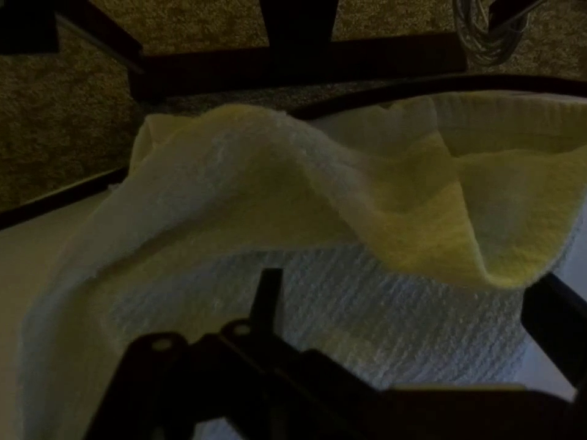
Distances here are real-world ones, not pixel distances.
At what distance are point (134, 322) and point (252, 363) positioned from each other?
0.090 meters

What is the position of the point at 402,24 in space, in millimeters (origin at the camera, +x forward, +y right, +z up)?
(827, 203, 364)

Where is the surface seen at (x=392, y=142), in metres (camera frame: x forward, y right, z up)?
(0.169, 0.038, 0.030)

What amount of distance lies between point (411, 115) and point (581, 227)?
0.292 ft

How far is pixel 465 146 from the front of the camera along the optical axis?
0.546ft

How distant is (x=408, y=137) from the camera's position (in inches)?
6.62

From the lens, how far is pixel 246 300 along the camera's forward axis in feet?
0.586

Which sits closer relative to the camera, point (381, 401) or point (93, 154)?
point (381, 401)

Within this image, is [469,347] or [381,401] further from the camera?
[469,347]

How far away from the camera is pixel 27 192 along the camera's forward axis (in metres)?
0.998

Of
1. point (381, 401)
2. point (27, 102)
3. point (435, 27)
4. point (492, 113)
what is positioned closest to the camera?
point (381, 401)

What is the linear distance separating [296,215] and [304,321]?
0.148 ft

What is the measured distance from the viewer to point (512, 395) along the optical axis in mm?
91

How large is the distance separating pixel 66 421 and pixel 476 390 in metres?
0.167

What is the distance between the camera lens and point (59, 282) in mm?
169

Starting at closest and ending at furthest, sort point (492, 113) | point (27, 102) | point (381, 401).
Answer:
point (381, 401) < point (492, 113) < point (27, 102)

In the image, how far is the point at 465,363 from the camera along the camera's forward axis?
0.183 meters

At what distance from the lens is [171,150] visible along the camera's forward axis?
0.153 metres

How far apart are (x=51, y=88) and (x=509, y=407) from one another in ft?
3.546

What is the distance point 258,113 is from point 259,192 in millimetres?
32

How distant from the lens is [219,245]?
0.564 ft

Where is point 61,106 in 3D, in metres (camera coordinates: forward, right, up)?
(0.971, -0.483, 0.238)

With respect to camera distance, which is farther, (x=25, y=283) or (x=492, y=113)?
(x=25, y=283)
